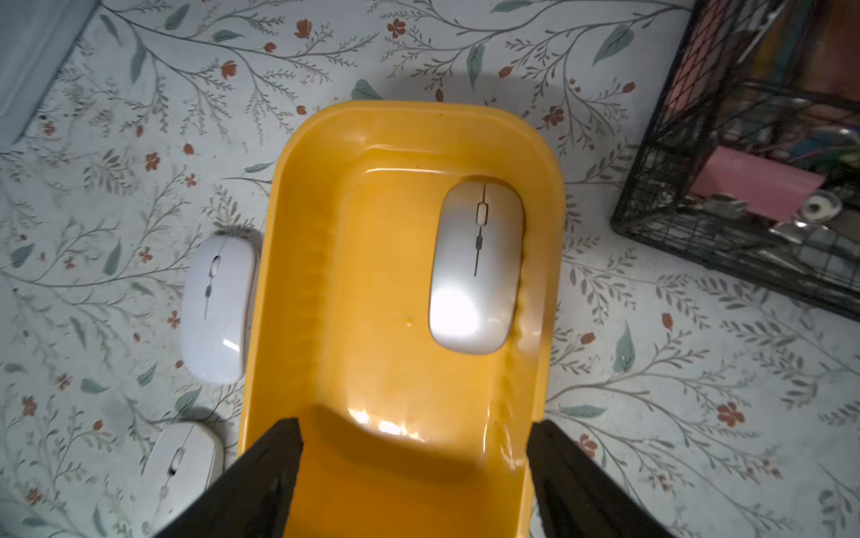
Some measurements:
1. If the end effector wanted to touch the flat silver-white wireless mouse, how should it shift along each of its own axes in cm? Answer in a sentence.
Move 3.7 cm to the right, 0.0 cm up and 10.9 cm forward.
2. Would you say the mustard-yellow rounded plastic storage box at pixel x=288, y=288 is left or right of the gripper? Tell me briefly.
Left, that's it.
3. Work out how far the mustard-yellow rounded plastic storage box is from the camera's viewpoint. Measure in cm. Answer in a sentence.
The camera is 19.4 cm from the mustard-yellow rounded plastic storage box.
